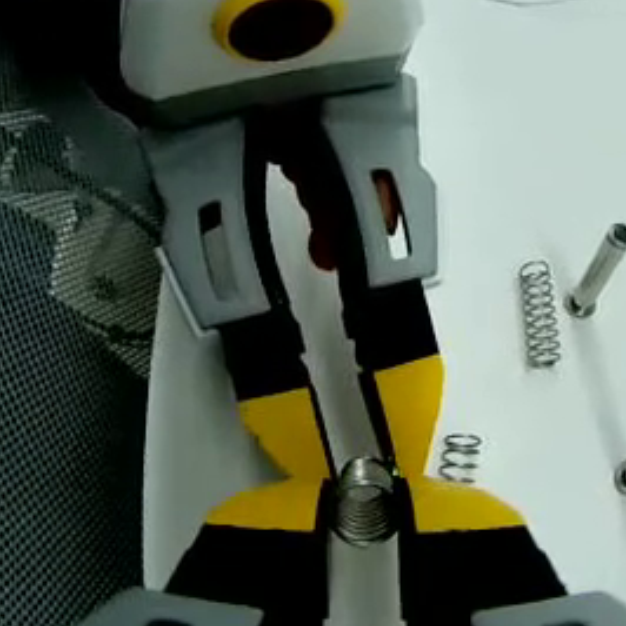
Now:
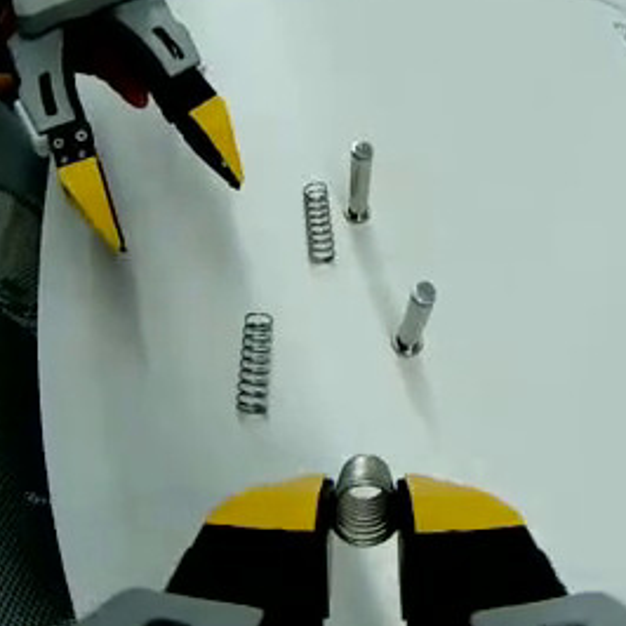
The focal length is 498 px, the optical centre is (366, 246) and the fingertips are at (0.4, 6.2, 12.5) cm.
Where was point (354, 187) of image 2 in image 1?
[592, 275]
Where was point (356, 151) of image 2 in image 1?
[611, 235]
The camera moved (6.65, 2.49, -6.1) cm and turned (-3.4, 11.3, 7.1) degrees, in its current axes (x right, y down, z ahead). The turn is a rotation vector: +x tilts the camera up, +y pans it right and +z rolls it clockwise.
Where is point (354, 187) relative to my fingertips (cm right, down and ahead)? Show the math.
Same point in image 1: (592, 275)
Lens distortion: too large to triangulate
Estimated depth ≈ 28.4 cm
Right of the camera = (x − centre x) × depth / focal length = (354 − 366) × 28.4 / 498 = -0.7 cm
Down from the camera = (y − centre y) × depth / focal length = (187 − 246) × 28.4 / 498 = -3.4 cm
Offset = (right, down, depth) − fingertips = (-0.7, -3.4, 28.4) − (0.4, 6.2, 12.5) = (-1.1, -9.6, 15.9) cm
Between the fingers? no
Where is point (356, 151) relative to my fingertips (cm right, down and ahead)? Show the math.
Same point in image 1: (611, 235)
Lens distortion: too large to triangulate
Estimated depth ≈ 26.2 cm
Right of the camera = (x − centre x) × depth / focal length = (356 − 366) × 26.2 / 498 = -0.5 cm
Down from the camera = (y − centre y) × depth / focal length = (151 − 246) × 26.2 / 498 = -5.0 cm
Offset = (right, down, depth) − fingertips = (-0.5, -5.0, 26.2) − (0.4, 6.2, 12.5) = (-0.9, -11.2, 13.7) cm
Between the fingers? no
